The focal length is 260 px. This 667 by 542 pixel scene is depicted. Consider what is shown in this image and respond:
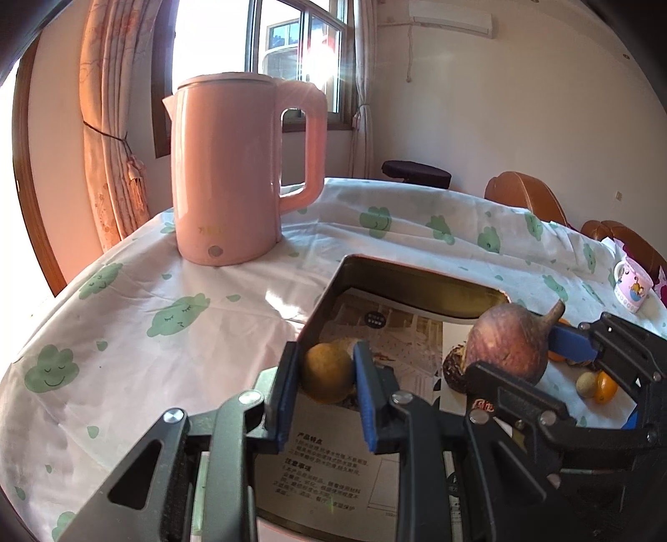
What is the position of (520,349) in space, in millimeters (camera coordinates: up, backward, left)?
(-28, -86, -86)

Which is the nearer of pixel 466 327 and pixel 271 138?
pixel 466 327

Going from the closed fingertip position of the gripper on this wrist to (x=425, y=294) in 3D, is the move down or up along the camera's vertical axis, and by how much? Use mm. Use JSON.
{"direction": "up", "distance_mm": 27}

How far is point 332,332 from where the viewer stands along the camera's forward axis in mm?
201

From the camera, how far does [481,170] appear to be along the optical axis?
74.98 inches

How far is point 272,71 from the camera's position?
1.113 meters

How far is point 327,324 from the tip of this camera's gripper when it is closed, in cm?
7.6

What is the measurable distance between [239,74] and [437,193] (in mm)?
330

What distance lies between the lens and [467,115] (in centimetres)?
168.9

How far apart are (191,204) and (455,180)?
8.171 ft

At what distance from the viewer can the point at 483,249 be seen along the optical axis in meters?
0.317

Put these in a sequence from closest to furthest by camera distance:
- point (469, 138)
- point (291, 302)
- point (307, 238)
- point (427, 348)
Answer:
point (427, 348), point (291, 302), point (307, 238), point (469, 138)

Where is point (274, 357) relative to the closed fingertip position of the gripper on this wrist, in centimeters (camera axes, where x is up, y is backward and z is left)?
(-1.8, -5.0, 3.8)

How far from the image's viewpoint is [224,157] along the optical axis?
0.728 ft

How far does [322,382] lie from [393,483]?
0.081 m

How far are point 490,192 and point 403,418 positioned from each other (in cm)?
219.5

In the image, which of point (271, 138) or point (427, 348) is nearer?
point (427, 348)

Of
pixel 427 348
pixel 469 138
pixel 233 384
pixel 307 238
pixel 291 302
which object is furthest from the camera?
pixel 469 138

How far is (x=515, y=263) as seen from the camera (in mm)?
309

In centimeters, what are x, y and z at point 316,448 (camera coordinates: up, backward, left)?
(-9.5, -12.6, 0.6)

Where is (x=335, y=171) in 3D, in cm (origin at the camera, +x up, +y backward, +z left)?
(96.3, -200.7, -7.8)

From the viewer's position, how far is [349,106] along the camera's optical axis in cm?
183.8

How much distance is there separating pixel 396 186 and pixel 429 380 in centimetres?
30.4

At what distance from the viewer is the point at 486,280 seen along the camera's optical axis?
263mm

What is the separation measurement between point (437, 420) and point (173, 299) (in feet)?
0.819

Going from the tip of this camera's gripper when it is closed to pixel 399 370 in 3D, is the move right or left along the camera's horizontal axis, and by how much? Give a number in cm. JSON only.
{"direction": "right", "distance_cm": 5.4}

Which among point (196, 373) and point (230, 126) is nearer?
point (196, 373)
